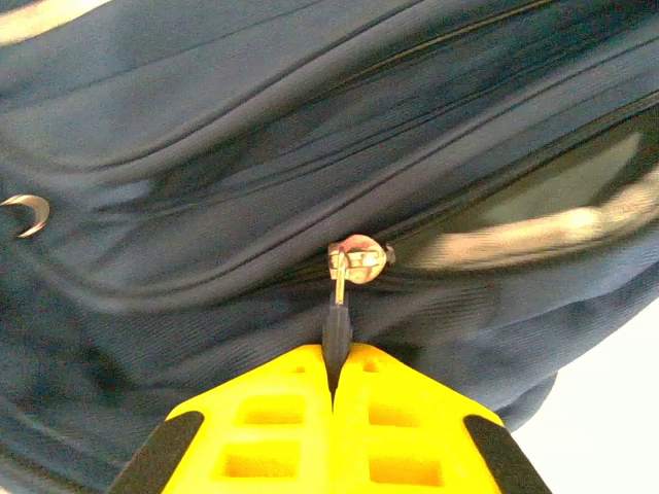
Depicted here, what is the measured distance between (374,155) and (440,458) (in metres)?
0.10

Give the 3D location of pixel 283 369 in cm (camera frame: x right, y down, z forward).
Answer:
(-0.9, 2.4, 7.9)

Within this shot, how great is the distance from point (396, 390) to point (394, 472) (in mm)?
14

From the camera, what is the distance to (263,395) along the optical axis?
0.07 meters

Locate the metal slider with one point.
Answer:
[358,257]

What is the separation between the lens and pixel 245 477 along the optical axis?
61mm

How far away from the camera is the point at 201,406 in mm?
66

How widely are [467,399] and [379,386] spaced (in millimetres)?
15

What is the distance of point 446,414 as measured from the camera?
64 millimetres

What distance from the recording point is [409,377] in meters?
0.08

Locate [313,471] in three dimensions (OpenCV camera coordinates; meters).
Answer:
(-0.002, 0.029, 0.051)

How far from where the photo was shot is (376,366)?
0.263 feet

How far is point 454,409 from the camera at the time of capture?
0.07m

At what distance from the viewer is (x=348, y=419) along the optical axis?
0.06 metres
